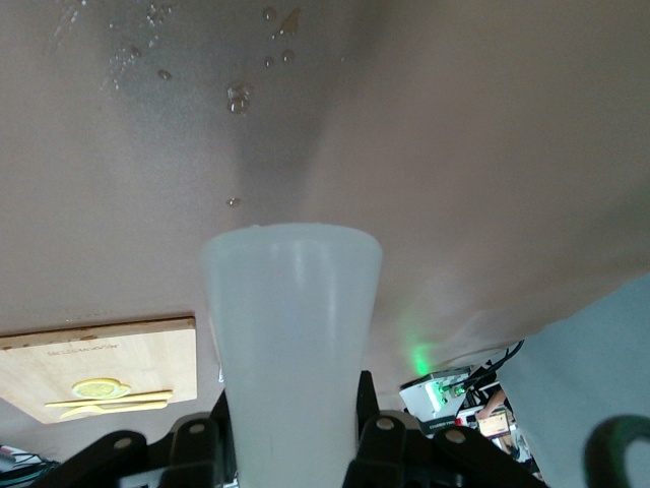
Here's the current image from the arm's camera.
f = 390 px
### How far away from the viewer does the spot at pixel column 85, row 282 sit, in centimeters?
Somewhere near 36.3 centimeters.

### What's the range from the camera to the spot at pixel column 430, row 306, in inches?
25.5 inches from the camera.

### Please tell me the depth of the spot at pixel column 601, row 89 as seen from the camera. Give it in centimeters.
30.5 centimeters.

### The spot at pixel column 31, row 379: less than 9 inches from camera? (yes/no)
No.

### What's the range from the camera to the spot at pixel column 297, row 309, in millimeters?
It's roughly 131 millimeters from the lens.

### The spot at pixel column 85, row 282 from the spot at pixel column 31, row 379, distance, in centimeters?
The distance is about 22.1 centimeters.

